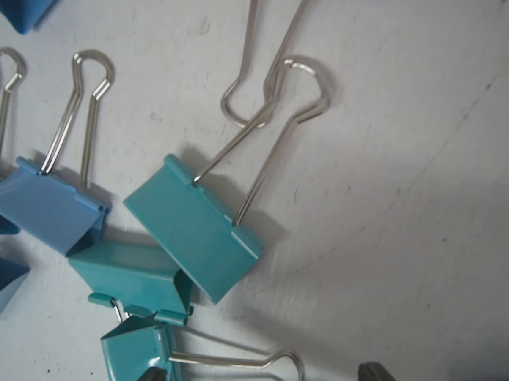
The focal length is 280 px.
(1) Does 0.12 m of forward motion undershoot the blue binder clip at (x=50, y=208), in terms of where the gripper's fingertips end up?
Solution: no
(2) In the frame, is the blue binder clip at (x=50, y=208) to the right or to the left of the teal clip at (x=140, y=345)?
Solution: left
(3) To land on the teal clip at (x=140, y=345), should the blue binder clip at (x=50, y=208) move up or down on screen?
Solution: down
